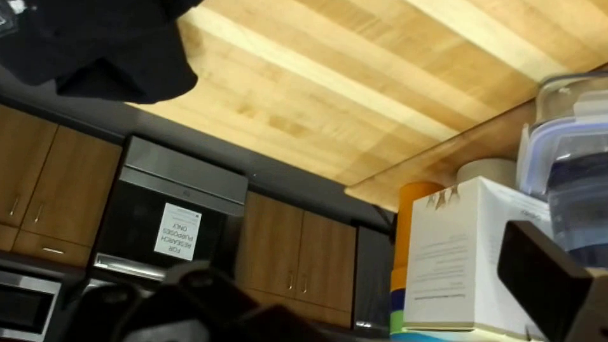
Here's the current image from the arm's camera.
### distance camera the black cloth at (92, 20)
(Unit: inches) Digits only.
13.4

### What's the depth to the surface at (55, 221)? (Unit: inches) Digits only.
85.6

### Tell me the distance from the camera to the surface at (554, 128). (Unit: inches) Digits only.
16.1

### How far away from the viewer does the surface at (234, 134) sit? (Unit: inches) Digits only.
23.3

